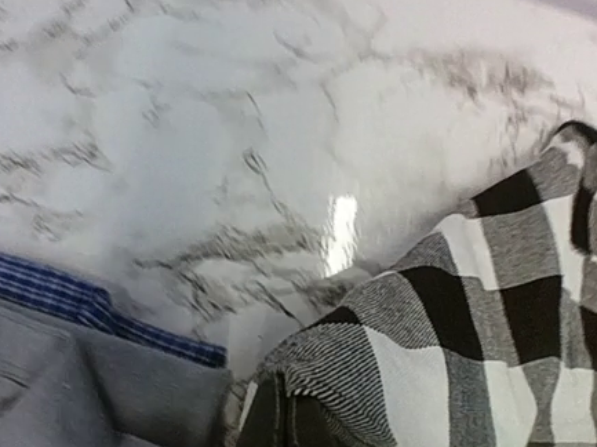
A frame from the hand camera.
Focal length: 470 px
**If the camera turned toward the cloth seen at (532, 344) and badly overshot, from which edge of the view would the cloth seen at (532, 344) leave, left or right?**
left

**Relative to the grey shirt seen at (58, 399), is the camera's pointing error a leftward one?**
no

